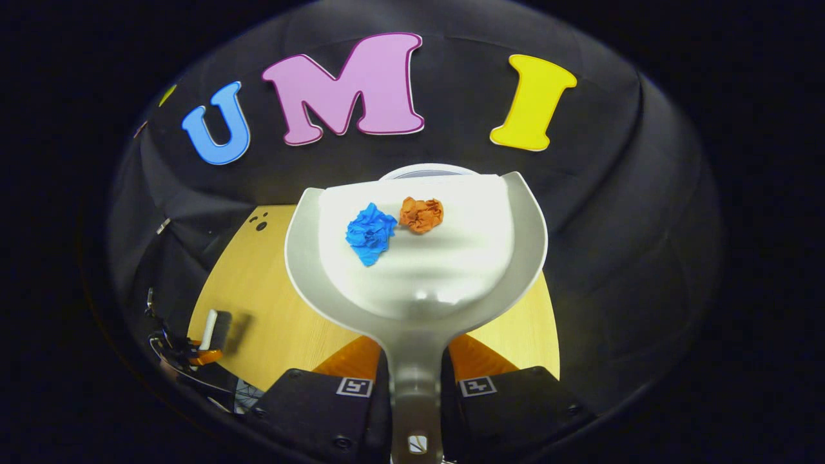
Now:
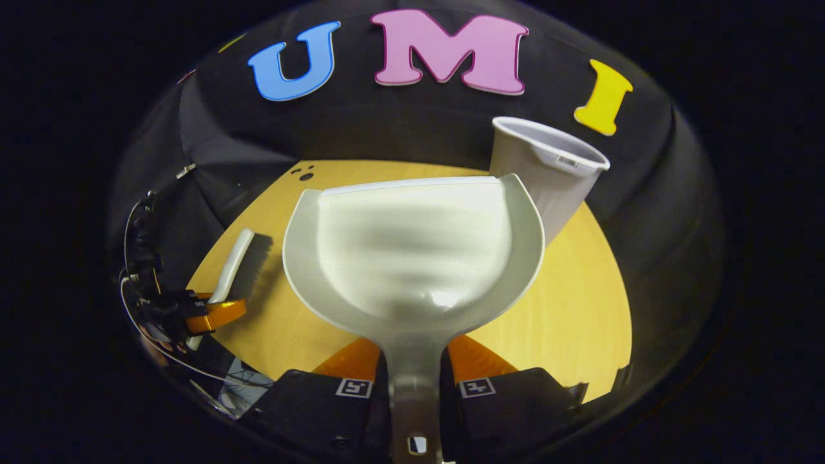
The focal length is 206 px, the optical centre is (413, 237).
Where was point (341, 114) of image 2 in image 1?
[272, 171]
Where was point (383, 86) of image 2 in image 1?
[293, 146]
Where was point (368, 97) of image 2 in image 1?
[287, 155]
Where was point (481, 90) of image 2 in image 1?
[379, 135]
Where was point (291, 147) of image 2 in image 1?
[245, 196]
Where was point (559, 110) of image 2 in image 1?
[472, 136]
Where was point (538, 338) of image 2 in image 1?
hidden
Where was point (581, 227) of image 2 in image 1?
hidden
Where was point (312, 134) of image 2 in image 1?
[256, 188]
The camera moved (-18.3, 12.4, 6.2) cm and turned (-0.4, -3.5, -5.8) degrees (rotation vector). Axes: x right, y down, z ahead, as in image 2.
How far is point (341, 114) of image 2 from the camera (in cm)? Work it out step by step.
Same point in image 1: (272, 171)
Lens distortion: too large to triangulate
Depth ≈ 47.6 cm
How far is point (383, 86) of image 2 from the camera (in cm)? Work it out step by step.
Same point in image 1: (293, 146)
Lens distortion: too large to triangulate
Depth ≈ 38.7 cm
